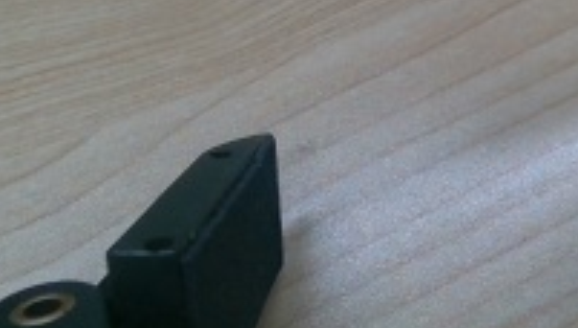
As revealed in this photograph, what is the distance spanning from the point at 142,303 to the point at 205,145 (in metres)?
0.058

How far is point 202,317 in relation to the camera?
68 mm

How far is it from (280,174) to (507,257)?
4.3cm

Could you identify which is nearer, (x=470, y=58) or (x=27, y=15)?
(x=470, y=58)

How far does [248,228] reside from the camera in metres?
0.081

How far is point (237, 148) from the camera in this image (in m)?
0.088

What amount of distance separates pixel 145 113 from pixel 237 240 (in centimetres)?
5.8

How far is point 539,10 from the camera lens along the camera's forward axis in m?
0.123

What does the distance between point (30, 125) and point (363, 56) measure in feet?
0.215

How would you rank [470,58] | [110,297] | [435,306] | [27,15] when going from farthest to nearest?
[27,15] > [470,58] > [435,306] > [110,297]

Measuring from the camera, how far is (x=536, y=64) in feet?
0.384

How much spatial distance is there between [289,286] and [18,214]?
0.051 m

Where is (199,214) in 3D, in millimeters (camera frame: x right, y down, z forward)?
(-9, 5, 72)

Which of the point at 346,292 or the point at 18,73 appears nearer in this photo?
the point at 346,292

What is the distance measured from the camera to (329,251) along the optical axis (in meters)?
0.107

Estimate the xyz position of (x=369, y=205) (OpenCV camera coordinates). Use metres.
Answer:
(0.014, 0.007, 0.110)

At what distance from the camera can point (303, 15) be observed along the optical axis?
0.133 metres

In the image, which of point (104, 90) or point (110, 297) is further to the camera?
point (104, 90)

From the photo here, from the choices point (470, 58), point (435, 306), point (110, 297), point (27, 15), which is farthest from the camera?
point (27, 15)

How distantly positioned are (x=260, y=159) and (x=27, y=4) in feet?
0.286

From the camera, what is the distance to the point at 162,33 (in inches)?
5.38

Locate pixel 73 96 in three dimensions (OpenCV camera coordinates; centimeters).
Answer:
(-4.1, -1.3, 13.3)

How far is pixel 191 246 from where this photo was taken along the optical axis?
0.220 feet
